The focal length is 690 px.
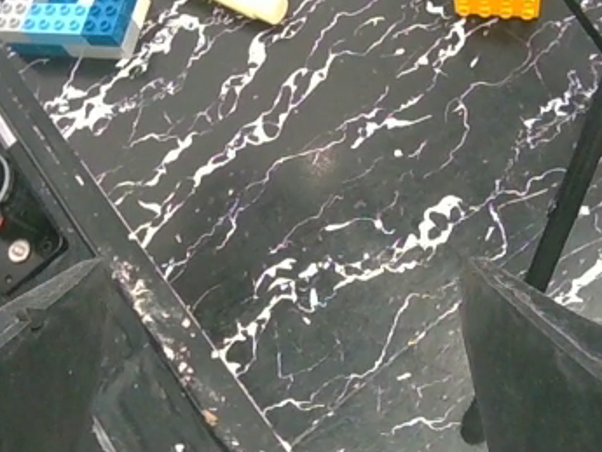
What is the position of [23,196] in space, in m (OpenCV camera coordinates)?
(-0.236, -0.025, 0.575)

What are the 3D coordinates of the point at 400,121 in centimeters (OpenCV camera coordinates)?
(7.6, -8.1, 52.4)

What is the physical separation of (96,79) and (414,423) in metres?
0.402

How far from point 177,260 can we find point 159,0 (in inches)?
10.21

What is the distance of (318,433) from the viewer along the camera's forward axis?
0.460 metres

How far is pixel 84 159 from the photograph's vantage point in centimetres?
58.4

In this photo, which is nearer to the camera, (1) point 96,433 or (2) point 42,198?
(1) point 96,433

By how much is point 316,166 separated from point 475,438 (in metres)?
0.224

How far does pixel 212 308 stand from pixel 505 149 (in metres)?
0.243

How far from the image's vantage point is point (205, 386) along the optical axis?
0.495 meters

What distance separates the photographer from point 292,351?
48.3 centimetres

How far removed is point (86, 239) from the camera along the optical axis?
56.1 centimetres

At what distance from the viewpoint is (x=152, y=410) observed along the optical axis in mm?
495

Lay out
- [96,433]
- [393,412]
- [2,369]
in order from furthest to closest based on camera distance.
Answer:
1. [96,433]
2. [393,412]
3. [2,369]

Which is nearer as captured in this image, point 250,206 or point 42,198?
point 250,206

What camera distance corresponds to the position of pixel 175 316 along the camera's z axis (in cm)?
51.7

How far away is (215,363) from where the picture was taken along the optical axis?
497 millimetres

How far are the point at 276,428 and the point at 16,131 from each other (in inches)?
14.28

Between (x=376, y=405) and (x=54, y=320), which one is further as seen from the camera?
(x=376, y=405)

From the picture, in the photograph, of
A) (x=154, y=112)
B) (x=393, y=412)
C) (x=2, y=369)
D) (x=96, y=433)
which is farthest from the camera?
(x=154, y=112)

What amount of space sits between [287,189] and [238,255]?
0.063 meters

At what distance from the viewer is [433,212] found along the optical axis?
1.617ft

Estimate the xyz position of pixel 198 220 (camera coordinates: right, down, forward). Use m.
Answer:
(-0.081, -0.004, 0.537)
